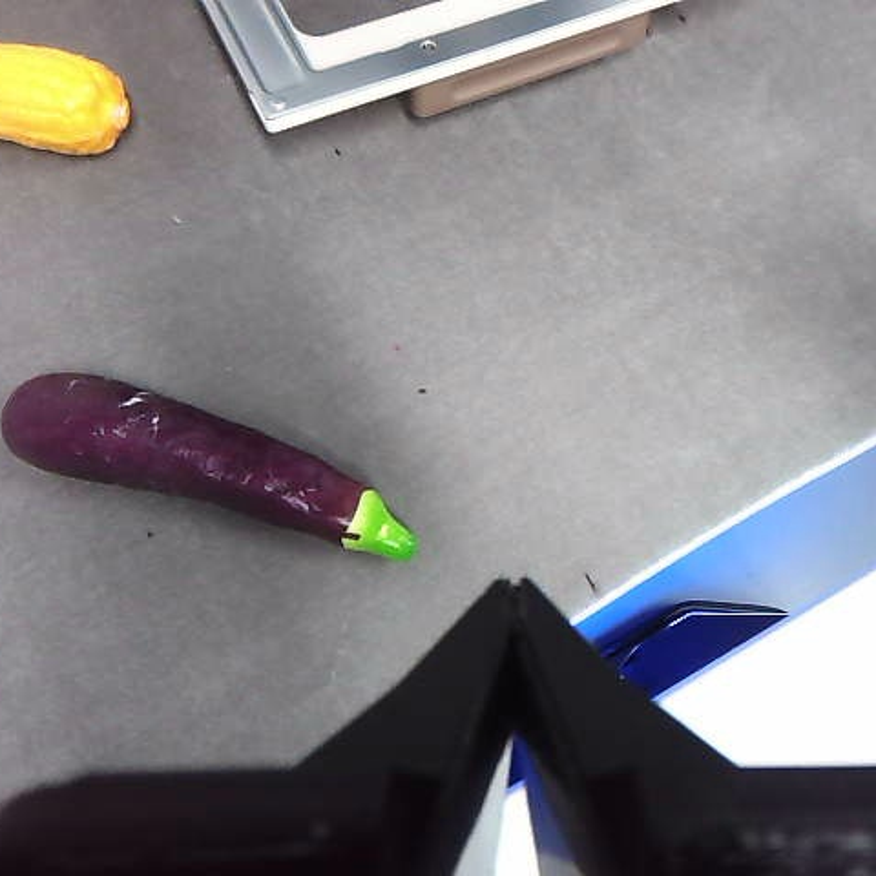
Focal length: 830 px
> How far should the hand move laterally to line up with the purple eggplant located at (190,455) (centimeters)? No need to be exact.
Lining my fingers up with the purple eggplant located at (190,455) takes a sideways move of 12 cm to the left.
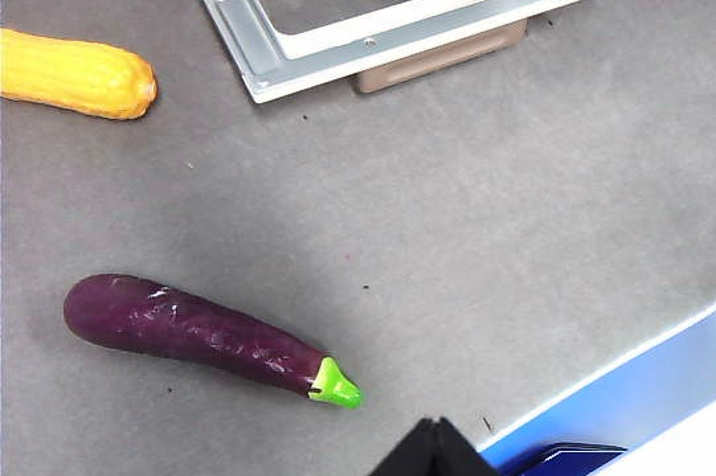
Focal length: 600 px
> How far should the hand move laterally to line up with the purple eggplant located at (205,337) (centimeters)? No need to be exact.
Lining my fingers up with the purple eggplant located at (205,337) takes a sideways move of 12 cm to the left.
